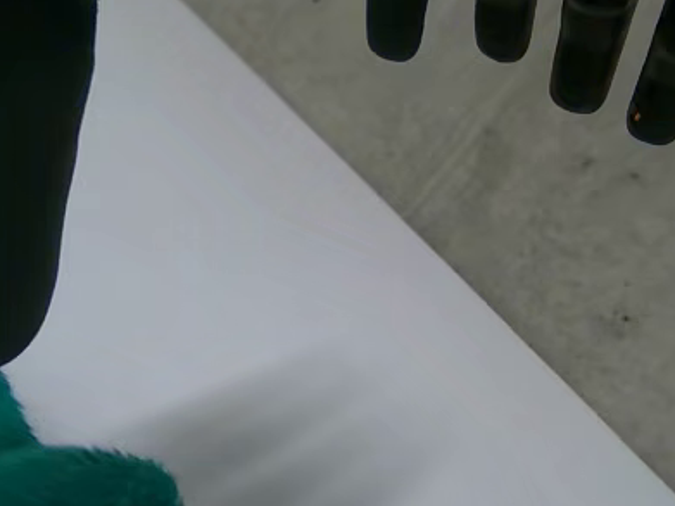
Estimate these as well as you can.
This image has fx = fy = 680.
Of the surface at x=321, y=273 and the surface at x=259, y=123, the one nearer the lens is the surface at x=321, y=273.
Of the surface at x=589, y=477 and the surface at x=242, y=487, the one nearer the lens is the surface at x=242, y=487.
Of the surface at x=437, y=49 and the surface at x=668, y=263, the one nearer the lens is the surface at x=668, y=263.
